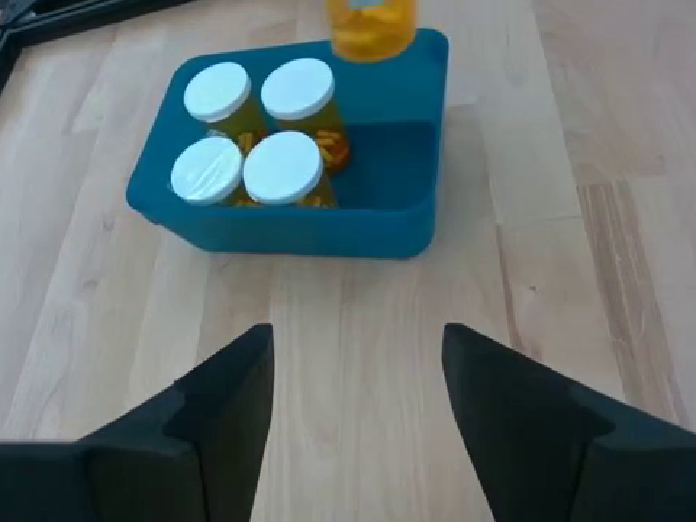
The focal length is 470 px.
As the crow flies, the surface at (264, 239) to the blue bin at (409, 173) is 105 millimeters.
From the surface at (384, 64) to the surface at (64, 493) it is 295 millimeters.
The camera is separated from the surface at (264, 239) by 284 millimeters.
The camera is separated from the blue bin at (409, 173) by 313 millimeters.
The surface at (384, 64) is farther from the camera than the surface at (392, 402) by 41 millimeters.
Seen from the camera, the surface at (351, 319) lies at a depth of 277 millimeters.
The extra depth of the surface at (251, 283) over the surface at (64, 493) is 269 millimeters.
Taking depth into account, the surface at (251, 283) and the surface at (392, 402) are 118 millimeters apart.
